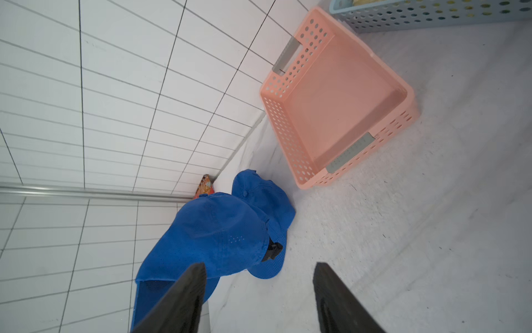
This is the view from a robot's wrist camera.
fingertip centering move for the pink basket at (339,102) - Right: 16.9cm, then up: 2.5cm
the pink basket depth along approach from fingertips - 35.1cm
